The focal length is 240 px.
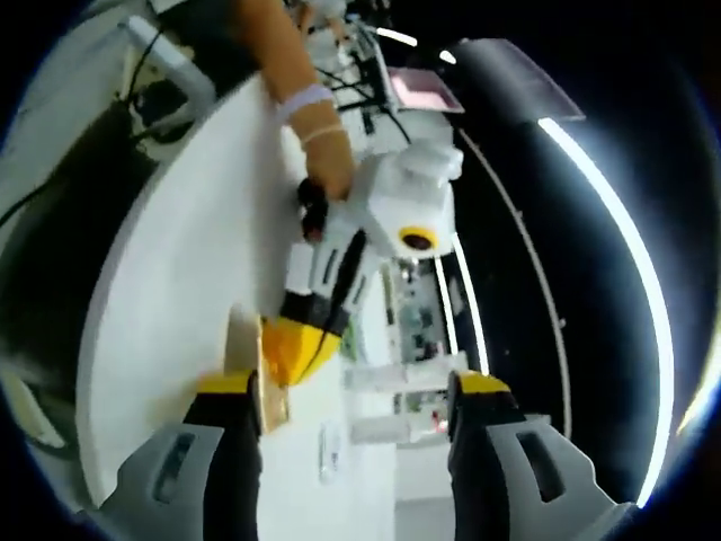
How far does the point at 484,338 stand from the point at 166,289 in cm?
512.4

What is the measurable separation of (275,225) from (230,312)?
0.093 meters

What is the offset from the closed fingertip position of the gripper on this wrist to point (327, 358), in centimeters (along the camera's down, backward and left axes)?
(1.1, -4.2, 3.3)

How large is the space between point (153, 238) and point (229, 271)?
55mm

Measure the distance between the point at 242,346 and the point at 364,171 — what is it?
14.1 cm

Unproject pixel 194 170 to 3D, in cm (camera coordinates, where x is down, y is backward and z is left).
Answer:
(-5.3, -9.9, 8.7)

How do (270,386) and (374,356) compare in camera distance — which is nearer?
(270,386)

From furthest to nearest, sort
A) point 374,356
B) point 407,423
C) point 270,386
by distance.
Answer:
point 374,356 → point 407,423 → point 270,386

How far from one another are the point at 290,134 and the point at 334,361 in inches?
11.13

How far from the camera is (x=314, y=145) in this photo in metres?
0.188

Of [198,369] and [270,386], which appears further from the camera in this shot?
[270,386]

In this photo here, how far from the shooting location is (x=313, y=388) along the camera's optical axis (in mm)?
211

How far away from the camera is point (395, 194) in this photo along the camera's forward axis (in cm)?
14.3

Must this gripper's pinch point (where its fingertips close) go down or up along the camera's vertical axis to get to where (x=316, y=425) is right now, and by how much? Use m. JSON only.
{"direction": "down", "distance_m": 0.094}

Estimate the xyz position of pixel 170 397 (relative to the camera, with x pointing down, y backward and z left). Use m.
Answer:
(0.052, -0.065, 0.076)

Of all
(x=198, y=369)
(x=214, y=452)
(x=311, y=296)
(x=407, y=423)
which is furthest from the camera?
(x=407, y=423)

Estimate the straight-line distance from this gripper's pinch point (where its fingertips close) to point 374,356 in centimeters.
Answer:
52.5

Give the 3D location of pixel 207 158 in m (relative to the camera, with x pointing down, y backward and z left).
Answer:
(-0.066, -0.109, 0.087)

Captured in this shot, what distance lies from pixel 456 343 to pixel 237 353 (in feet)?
17.948

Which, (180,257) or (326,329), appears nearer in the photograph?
(180,257)

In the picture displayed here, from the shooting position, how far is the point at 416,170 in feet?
0.464

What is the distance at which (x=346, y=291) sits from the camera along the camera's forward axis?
180 mm

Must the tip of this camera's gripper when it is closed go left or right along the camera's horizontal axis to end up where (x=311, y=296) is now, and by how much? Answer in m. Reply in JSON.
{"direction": "left", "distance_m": 0.040}

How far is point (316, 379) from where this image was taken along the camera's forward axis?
22.1 cm

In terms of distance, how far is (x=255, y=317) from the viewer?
144mm

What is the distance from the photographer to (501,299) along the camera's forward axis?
3600 mm

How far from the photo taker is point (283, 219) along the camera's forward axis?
206 millimetres
